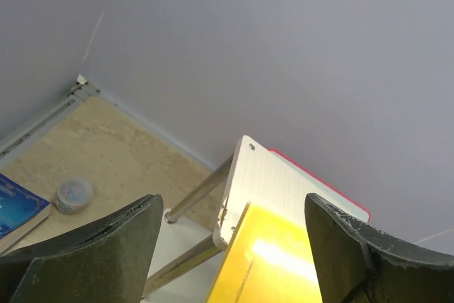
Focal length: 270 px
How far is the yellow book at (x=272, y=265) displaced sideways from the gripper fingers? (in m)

right by 0.030

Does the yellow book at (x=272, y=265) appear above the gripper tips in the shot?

no

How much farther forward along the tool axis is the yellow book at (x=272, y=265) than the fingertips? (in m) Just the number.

0.005

